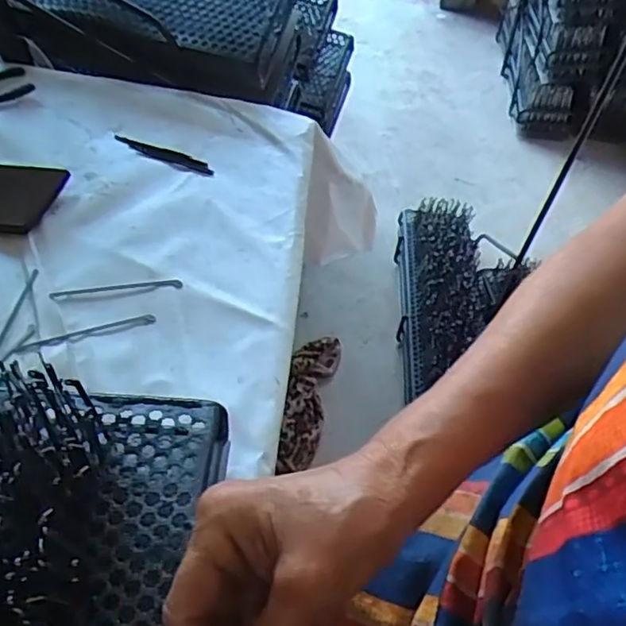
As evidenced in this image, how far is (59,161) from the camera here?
652mm

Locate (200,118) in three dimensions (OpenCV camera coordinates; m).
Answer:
(-0.131, -0.227, 0.728)

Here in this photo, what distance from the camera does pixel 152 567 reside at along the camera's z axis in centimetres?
31.7

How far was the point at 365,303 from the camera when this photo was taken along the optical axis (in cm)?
128.5

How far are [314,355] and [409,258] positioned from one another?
301mm

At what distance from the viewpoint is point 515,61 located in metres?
1.803

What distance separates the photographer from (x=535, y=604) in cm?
22.9

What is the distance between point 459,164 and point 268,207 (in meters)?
1.119

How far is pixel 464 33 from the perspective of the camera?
2.121 metres

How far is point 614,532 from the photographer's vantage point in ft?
0.622

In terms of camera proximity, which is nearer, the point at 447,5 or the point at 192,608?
the point at 192,608

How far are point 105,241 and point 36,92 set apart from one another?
0.270 m

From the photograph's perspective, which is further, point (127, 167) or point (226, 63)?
point (226, 63)

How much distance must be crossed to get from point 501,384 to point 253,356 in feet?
0.840

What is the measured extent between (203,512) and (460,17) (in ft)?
7.651

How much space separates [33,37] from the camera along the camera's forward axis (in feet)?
2.525

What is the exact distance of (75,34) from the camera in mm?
751

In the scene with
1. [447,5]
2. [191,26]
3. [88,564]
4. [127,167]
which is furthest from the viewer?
[447,5]

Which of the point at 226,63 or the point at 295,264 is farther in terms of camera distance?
the point at 226,63

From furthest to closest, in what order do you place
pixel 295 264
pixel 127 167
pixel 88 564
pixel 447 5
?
pixel 447 5 > pixel 127 167 > pixel 295 264 > pixel 88 564

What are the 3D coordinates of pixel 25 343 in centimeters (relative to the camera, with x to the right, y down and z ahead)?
(-23.6, 2.5, 51.1)

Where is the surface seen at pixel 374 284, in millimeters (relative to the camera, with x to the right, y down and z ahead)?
(129, -59, 1304)

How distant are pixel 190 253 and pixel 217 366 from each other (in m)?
0.134
